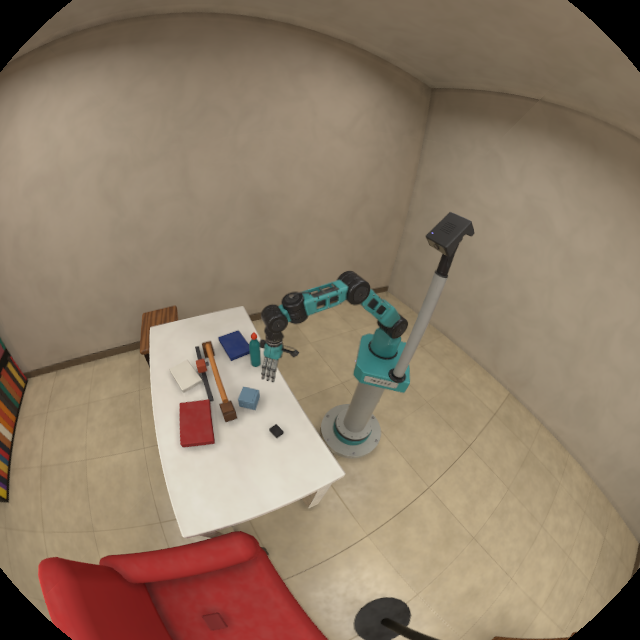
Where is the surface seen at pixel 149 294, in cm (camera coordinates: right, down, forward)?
(-161.1, -24.1, 190.7)

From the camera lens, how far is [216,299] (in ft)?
7.725

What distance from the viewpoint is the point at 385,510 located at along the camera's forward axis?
126.2 centimetres

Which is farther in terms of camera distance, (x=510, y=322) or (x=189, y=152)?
(x=510, y=322)

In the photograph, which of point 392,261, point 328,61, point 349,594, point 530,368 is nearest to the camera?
point 349,594

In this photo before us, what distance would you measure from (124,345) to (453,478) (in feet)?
10.860

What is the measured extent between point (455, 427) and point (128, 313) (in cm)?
327.8

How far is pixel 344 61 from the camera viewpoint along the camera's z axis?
4.590 ft

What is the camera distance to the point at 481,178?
1971 millimetres

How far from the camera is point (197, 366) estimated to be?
1099 mm

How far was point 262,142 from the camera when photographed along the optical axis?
1.673m

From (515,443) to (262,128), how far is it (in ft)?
12.353

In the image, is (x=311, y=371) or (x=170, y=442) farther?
(x=311, y=371)

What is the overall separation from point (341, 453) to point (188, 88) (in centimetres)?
301.9

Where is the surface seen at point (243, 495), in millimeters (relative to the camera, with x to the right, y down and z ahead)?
(-286, 657, 717)

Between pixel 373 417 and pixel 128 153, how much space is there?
2.894 m

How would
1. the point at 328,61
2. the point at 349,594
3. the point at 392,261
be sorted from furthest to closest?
the point at 392,261 → the point at 328,61 → the point at 349,594

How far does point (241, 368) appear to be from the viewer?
4.043 ft

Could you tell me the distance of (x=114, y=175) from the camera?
46.04 inches

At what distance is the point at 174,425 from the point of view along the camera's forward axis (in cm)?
88.9

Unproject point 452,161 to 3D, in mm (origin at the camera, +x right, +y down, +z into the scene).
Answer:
(1589, -1901, 2190)

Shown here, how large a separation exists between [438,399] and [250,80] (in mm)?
3353

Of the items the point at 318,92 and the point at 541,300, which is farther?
the point at 541,300
